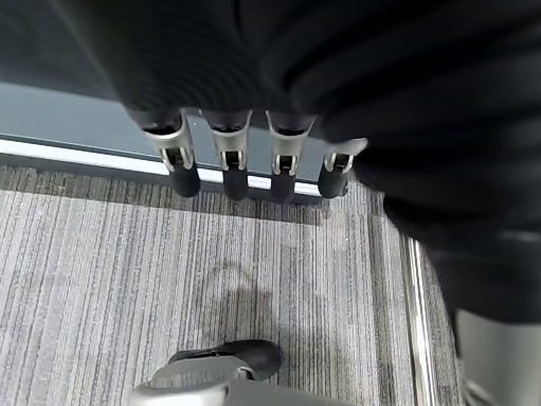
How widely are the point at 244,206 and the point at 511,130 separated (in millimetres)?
584

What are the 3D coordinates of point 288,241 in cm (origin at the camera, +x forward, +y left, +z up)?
(61.8, -3.4, -7.3)

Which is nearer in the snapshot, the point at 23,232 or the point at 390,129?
the point at 390,129

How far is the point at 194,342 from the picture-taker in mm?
534

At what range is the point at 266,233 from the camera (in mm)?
616

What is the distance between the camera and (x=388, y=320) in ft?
1.955

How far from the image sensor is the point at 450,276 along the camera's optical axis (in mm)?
69

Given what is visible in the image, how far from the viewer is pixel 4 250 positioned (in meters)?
0.543

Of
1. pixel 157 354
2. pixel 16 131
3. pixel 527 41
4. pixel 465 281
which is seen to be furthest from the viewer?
pixel 157 354

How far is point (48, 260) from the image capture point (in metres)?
0.546

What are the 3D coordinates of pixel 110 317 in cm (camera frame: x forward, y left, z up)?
(53.0, 25.8, -18.6)

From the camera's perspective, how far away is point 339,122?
0.228 ft

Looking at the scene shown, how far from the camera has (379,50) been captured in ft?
0.184

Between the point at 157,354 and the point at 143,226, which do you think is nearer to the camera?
the point at 157,354

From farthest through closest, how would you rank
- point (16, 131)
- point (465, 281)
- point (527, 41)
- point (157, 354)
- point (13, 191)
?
1. point (13, 191)
2. point (157, 354)
3. point (16, 131)
4. point (465, 281)
5. point (527, 41)

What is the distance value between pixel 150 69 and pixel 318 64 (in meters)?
0.041

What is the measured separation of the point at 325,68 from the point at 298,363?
0.572m

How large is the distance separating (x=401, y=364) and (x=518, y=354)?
0.598m

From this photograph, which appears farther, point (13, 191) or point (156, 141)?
point (13, 191)

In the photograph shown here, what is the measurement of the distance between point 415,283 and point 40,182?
27.53 inches

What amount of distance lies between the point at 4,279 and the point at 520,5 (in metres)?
0.675

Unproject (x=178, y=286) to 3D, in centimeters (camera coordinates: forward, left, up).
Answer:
(56.0, 15.7, -14.4)

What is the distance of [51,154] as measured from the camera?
0.474 m
